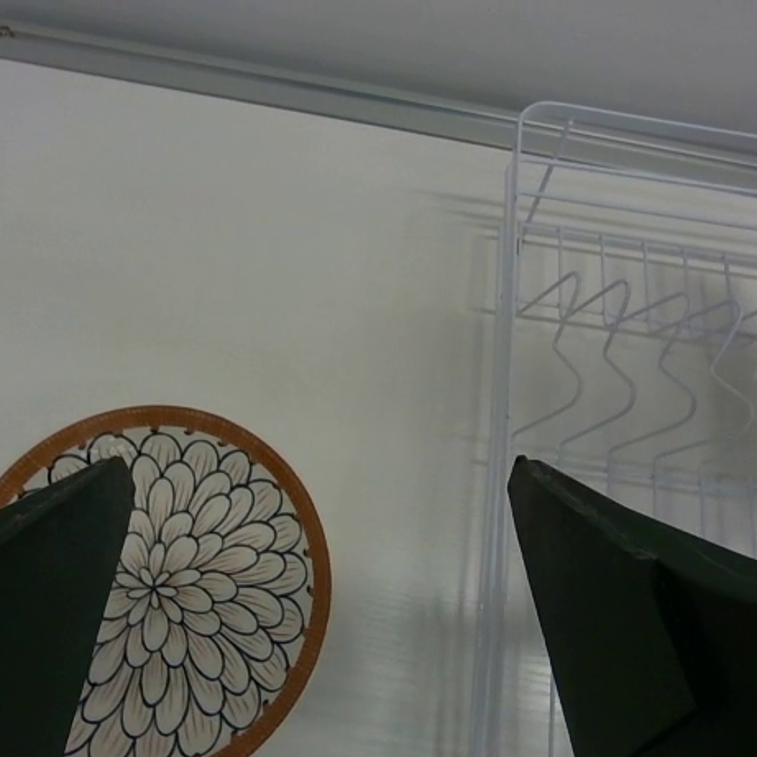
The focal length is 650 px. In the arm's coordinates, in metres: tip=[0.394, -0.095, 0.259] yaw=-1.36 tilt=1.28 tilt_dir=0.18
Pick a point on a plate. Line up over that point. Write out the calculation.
Plate: at (211, 639)
Where the gripper would land: (298, 592)
Gap right in the picture ≈ -0.048 m
Gap up in the picture ≈ -0.024 m
Picture right, in the arm's axes = (cos(yaw), sin(yaw)) = (cos(-1.36), sin(-1.36)) = (0.209, -0.978)
Picture up, in the arm's axes = (-sin(yaw), cos(yaw)) = (0.978, 0.209)
Move = gap right × picture right + gap up × picture up = -0.048 × (0.209, -0.978) + (-0.024) × (0.978, 0.209) = (-0.034, 0.042) m
Target = tip + move = (0.394, -0.095) + (-0.034, 0.042) = (0.360, -0.053) m
Distance to move = √((-0.034)² + 0.042²) = 0.054 m
Already lined up (within 0.02 m)? 0.054 ≥ 0.02, so no
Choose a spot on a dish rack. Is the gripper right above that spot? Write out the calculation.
Dish rack: at (659, 242)
Where the gripper would land: (298, 592)
Gap right in the picture ≈ 0.267 m
Gap up in the picture ≈ 0.256 m
Picture right, in the arm's axes = (cos(yaw), sin(yaw)) = (cos(-1.36), sin(-1.36)) = (0.209, -0.978)
Picture up, in the arm's axes = (-sin(yaw), cos(yaw)) = (0.978, 0.209)
Move = gap right × picture right + gap up × picture up = 0.267 × (0.209, -0.978) + 0.256 × (0.978, 0.209) = (0.306, -0.208) m
Target = tip + move = (0.394, -0.095) + (0.306, -0.208) = (0.700, -0.303) m
Distance to move = √(0.306² + (-0.208)²) = 0.370 m
Lined up (within 0.02 m)? 0.370 ≥ 0.02, so no
